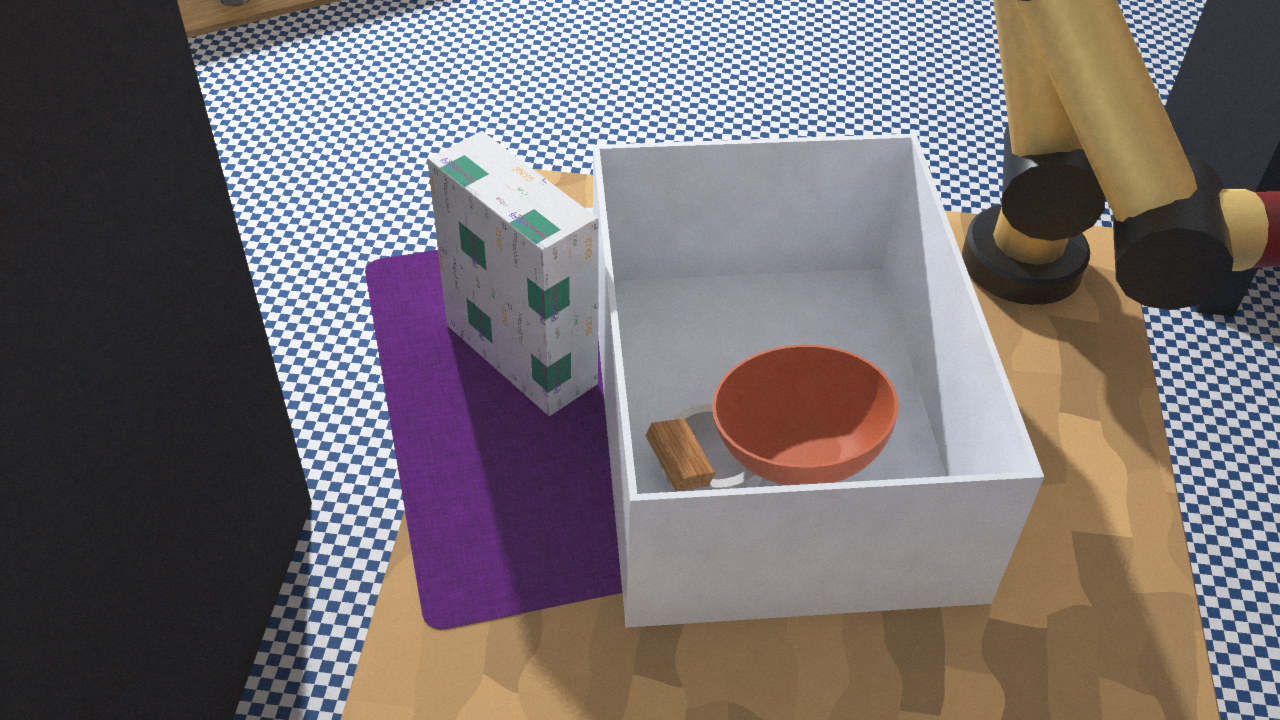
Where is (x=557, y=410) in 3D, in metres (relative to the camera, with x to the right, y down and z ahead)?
(-0.075, 0.046, 1.192)

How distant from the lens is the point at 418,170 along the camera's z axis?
2516 millimetres

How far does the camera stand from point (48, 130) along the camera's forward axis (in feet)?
3.679

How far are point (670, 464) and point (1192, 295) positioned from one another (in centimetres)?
47.4

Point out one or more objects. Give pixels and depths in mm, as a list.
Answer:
- block [680,454]: 1096 mm
- bowl [805,413]: 1156 mm

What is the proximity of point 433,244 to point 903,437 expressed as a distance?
54.10 inches

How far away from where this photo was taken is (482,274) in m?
1.144

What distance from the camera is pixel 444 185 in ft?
3.648

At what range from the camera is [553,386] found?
3.818ft

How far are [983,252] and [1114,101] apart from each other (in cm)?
25.2

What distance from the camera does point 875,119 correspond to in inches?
104.84

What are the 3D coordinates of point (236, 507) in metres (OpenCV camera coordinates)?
(-0.515, 0.188, 1.665)

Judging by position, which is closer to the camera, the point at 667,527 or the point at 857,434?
the point at 667,527

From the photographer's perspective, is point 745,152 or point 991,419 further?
point 745,152

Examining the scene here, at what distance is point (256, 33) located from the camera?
281.2 cm

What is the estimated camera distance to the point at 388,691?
3.283ft

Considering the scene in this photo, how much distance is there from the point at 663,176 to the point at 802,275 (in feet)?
0.646

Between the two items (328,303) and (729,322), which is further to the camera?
(328,303)
